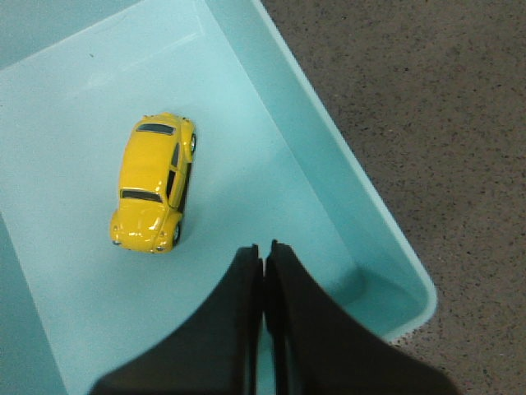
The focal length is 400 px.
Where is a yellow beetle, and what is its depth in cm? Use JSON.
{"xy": [145, 224], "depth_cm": 27.7}
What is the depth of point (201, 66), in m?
0.331
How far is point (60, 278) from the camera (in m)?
0.299
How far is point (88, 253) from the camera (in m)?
0.302
